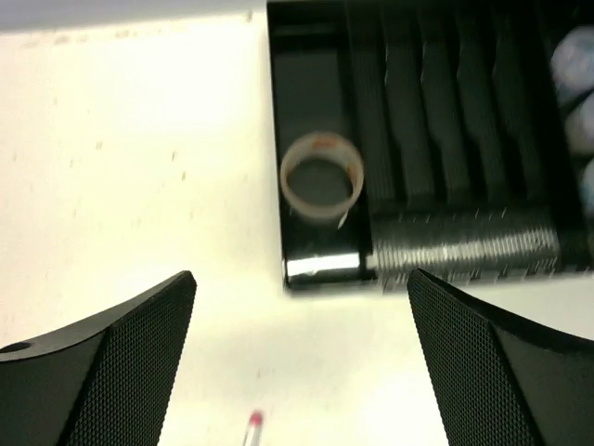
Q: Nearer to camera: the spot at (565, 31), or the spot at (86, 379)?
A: the spot at (86, 379)
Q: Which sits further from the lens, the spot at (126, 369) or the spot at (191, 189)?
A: the spot at (191, 189)
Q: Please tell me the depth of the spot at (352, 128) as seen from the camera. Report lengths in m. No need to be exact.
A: around 0.42 m
